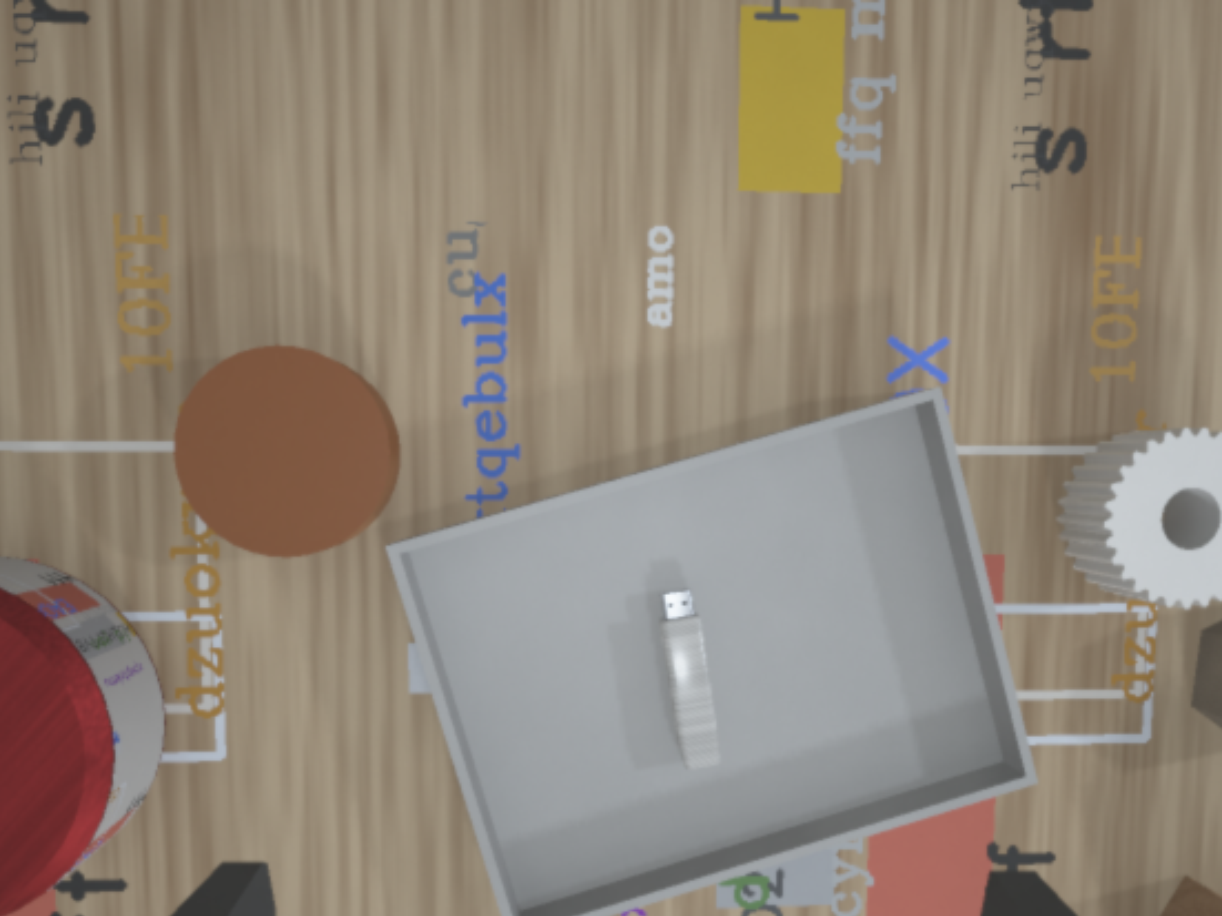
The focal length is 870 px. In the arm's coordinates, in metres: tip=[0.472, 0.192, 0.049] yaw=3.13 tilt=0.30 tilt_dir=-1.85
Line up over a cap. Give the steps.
Cap: at (284, 451)
Spot straight below the gripper: (588, 648)
Error right in the picture ≈ -0.076 m
Error up in the picture ≈ 0.053 m
Picture right, in the arm's axes = (cos(yaw), sin(yaw)) = (cos(3.13), sin(3.13)) = (-1.000, 0.012)
Picture up, in the arm's axes = (-sin(yaw), cos(yaw)) = (-0.012, -1.000)
Move = error right × picture right + error up × picture up = -0.076 × (-1.000, 0.012) + 0.053 × (-0.012, -1.000) = (0.075, -0.054) m
Goal = tip + move = (0.472, 0.192) + (0.075, -0.054) = (0.547, 0.138) m
Length of the move = √(0.075² + (-0.054)²) = 0.092 m
Lined up to begin with (within 0.02 m)? 0.092 ≥ 0.02, so no
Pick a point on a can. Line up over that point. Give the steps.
Can: at (18, 735)
Spot straight below the gripper: (588, 648)
Error right in the picture ≈ -0.129 m
Error up in the picture ≈ -0.010 m
Picture right, in the arm's axes = (cos(yaw), sin(yaw)) = (cos(3.13), sin(3.13)) = (-1.000, 0.012)
Picture up, in the arm's axes = (-sin(yaw), cos(yaw)) = (-0.012, -1.000)
Move = error right × picture right + error up × picture up = -0.129 × (-1.000, 0.012) + (-0.010) × (-0.012, -1.000) = (0.129, 0.008) m
Goal = tip + move = (0.472, 0.192) + (0.129, 0.008) = (0.601, 0.200) m
Length of the move = √(0.129² + 0.008²) = 0.129 m
Lined up to begin with (within 0.02 m)? 0.129 ≥ 0.02, so no
